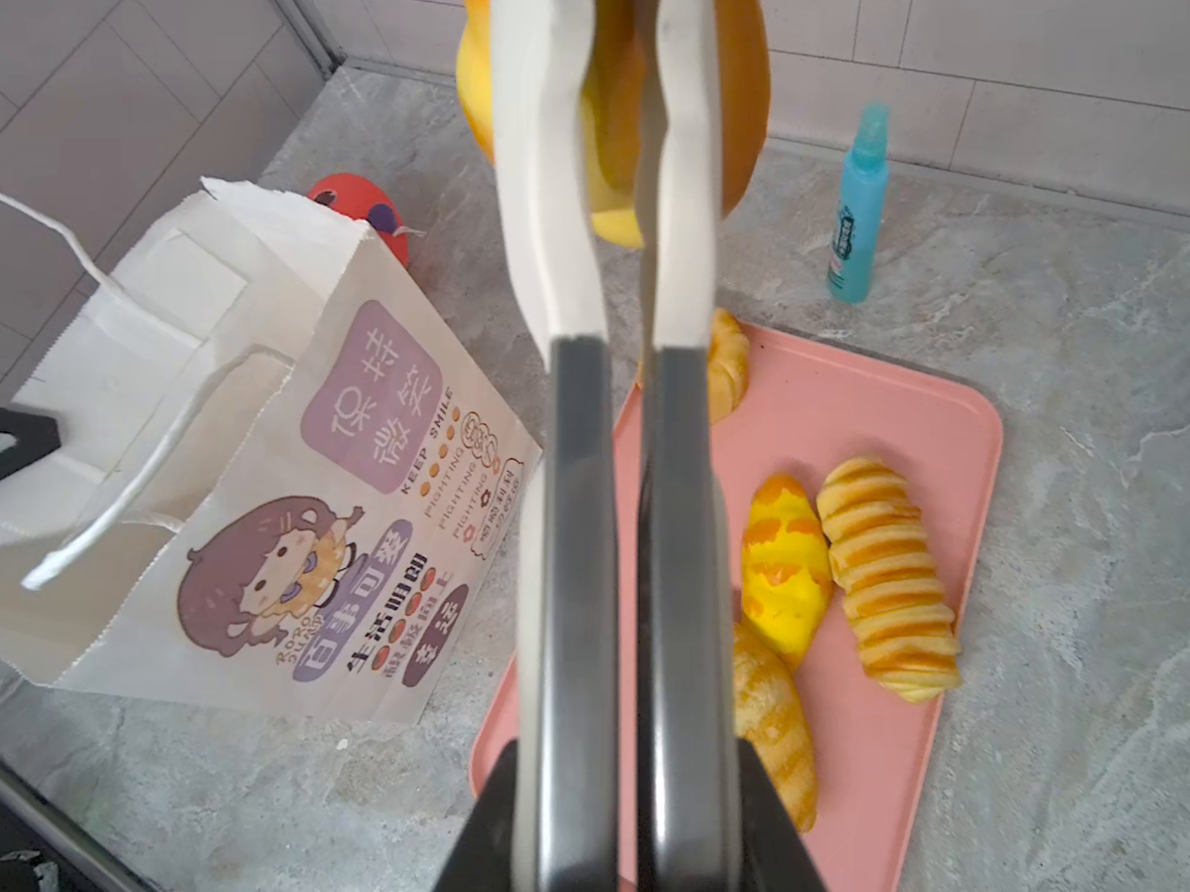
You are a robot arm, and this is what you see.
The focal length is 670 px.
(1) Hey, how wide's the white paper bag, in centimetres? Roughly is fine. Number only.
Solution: 28
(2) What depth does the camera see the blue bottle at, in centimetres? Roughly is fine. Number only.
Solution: 44
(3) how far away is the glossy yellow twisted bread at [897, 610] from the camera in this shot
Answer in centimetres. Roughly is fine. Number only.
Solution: 40
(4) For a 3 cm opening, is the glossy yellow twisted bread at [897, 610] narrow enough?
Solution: no
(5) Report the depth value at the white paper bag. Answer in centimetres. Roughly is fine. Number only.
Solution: 29
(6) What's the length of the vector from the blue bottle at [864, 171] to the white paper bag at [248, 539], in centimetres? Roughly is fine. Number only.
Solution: 40
